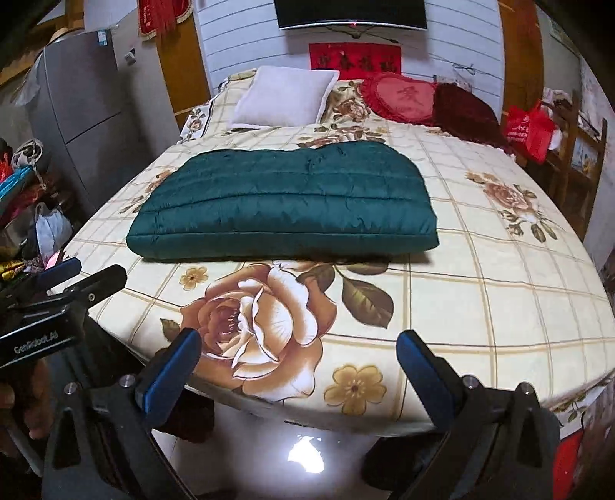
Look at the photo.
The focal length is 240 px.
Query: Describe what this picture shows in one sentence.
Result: A folded dark green quilted item lies on a bed with a cream, flower-patterned cover, with cushions behind it and gripper jaws in the foreground.
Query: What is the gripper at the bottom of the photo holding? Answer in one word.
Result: Nothing
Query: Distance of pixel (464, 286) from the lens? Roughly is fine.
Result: I'd estimate 0.24 meters.
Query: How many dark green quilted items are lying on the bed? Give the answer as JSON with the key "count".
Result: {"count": 1}
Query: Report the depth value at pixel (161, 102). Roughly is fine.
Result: Around 1.16 meters.
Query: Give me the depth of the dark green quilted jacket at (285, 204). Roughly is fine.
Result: That's 0.26 meters.
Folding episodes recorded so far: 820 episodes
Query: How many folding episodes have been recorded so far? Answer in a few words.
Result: 820 episodes
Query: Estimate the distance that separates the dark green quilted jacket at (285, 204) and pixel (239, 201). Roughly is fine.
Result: That's roughly 0.06 meters.
